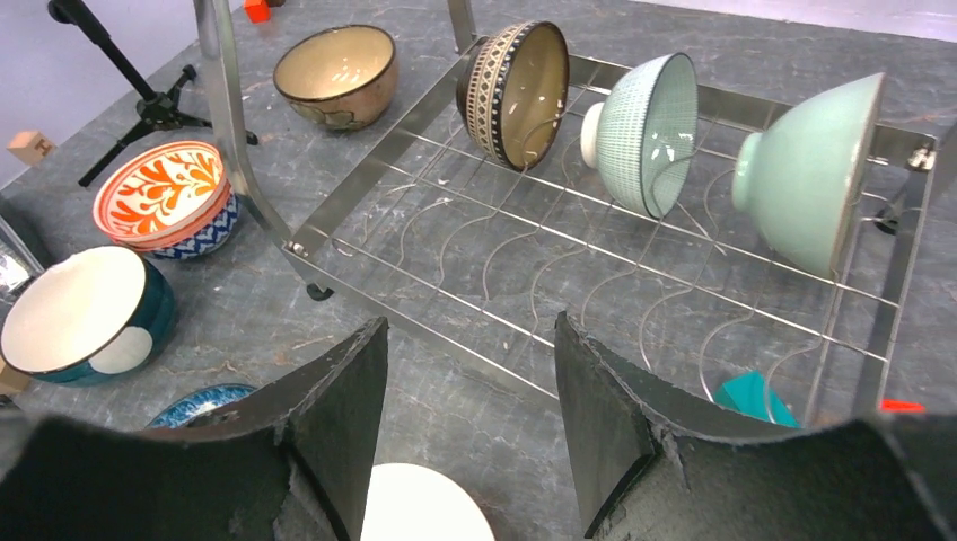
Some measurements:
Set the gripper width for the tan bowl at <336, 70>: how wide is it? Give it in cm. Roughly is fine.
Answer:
13 centimetres
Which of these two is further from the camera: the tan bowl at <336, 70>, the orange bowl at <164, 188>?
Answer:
the tan bowl
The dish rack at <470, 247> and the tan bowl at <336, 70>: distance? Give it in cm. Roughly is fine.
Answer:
28 centimetres
